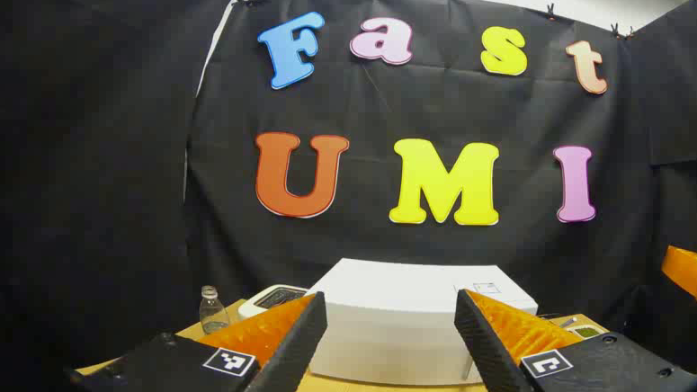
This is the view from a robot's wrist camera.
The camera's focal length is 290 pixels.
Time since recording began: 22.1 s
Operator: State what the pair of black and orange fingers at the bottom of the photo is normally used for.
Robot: Gripper fingers like these are normally used for grasping and holding objects.
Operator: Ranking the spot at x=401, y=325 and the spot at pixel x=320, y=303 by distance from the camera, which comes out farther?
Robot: the spot at x=401, y=325
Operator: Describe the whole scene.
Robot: A gripper with black and orange fingers faces a table holding a large white box-like object, a small clear bottle and a few other items. Behind the table hangs a black cloth backdrop decorated with colorful letters that spell "Fast UMI".
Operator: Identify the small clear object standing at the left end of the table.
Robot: It is a small clear bottle.
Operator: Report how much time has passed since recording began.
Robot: 22.1 seconds have passed since recording began.
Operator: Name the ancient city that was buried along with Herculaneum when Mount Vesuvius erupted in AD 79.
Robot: Pompeii
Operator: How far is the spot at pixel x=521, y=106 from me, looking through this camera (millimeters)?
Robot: approximately 800 mm
